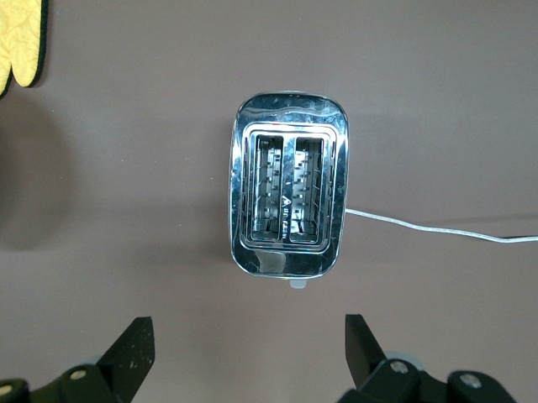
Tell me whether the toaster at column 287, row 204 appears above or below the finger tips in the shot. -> above
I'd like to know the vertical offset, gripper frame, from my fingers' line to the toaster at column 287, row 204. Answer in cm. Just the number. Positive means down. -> -2.6
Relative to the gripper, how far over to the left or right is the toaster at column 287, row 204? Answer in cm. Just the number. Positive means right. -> 3.6
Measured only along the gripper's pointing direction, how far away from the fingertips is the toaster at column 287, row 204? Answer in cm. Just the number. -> 27.5
